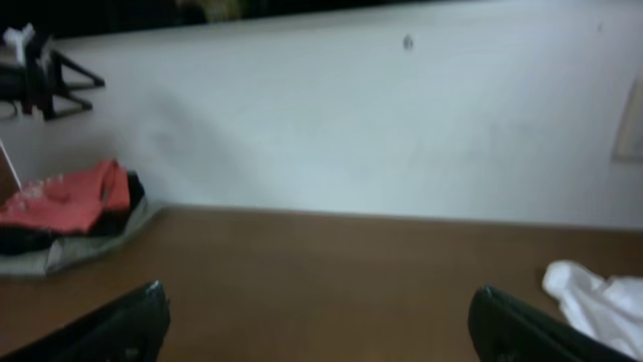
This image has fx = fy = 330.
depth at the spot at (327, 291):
49.1cm.
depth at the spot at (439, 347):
38.8cm.
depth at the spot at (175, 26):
65.1cm.
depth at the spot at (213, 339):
42.0cm.
